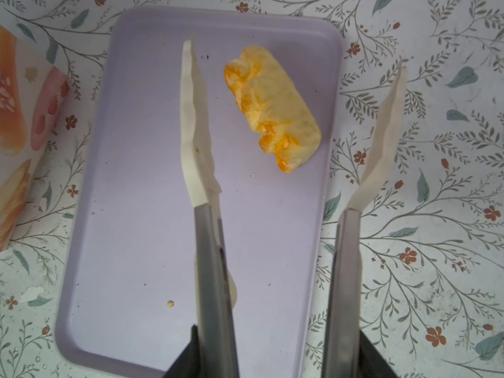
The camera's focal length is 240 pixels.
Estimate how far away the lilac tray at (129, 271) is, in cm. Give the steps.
Physical size ≈ 27.1 cm
Opposite edges: (82, 186), (321, 220)
Size in the image = √((321 − 82)² + (220 − 186)²) = 241 px
Depth = focal length × physical size / size in the image = 240 × 27.1 / 241 = 27.0 cm
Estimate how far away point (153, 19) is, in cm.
28.3
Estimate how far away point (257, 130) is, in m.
0.224
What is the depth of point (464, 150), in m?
0.243
